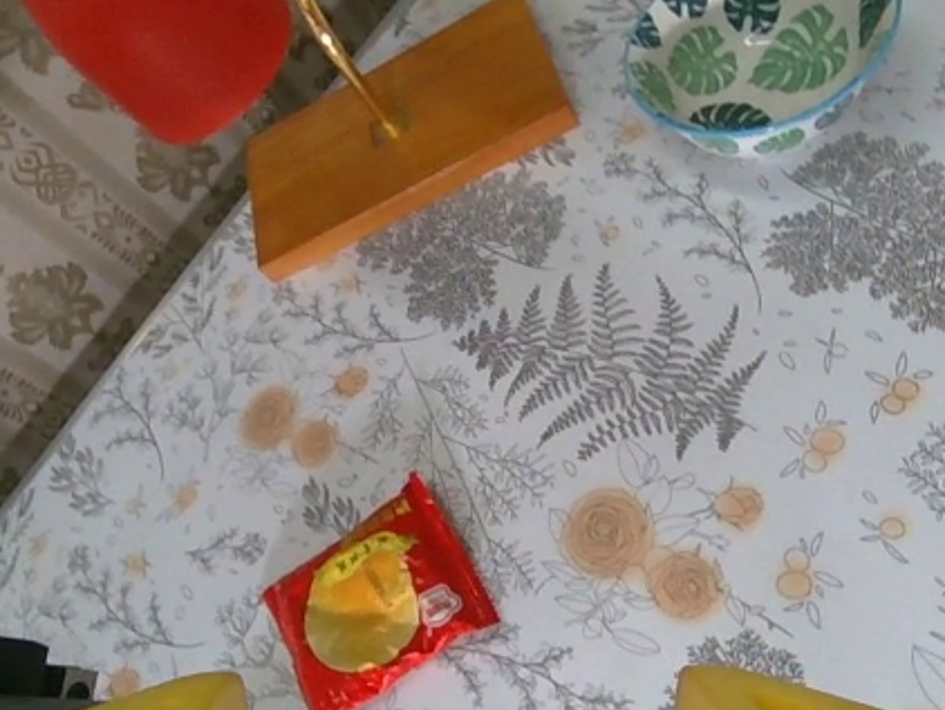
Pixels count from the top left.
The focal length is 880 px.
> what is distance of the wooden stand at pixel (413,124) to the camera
53.6 cm.
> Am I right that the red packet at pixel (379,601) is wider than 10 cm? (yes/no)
No.
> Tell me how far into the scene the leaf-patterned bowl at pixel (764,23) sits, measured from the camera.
44.5 cm.
